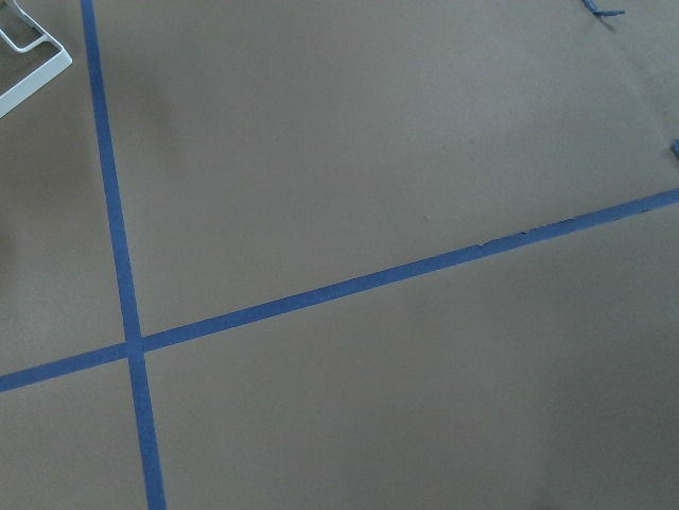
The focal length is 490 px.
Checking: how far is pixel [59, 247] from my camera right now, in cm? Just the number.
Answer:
33.3
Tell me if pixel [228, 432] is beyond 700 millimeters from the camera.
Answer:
no
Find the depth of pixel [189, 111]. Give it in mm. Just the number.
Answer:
371
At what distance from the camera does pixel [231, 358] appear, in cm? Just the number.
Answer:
30.7
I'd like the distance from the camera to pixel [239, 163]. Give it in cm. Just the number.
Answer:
35.5
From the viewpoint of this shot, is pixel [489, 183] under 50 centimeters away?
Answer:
yes
